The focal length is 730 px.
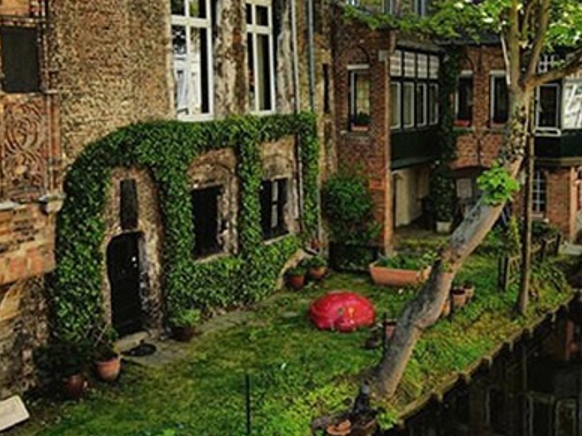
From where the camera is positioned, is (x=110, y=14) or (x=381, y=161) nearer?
(x=110, y=14)

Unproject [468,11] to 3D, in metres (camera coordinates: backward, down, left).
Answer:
(-13.01, -3.83, -3.29)

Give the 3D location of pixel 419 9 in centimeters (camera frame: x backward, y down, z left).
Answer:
(-2188, -644, -396)

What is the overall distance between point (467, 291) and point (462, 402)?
3.26 metres

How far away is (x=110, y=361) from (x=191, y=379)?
131cm

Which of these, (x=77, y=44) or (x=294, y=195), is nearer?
(x=77, y=44)

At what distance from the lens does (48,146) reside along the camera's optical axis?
1048 centimetres

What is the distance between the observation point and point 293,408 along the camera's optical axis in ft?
36.9

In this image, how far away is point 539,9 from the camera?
1141cm

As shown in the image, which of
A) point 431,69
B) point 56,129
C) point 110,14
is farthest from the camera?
point 431,69

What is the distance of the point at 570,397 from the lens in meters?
14.3

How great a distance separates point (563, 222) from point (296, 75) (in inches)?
393

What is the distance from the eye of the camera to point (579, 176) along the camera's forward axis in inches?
894

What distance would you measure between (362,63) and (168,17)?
6376 mm

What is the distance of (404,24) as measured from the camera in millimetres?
14926

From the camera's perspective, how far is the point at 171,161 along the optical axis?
1376cm

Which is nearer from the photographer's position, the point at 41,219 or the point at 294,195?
the point at 41,219

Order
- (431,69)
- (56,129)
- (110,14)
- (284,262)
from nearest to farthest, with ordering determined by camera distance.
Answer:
(56,129), (110,14), (284,262), (431,69)

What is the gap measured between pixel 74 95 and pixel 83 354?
4.13 meters

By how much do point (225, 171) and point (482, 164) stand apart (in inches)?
383

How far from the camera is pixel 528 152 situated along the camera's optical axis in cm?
1616

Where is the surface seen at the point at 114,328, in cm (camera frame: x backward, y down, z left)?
(-1346, 191, 303)

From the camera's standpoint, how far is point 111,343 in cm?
1307
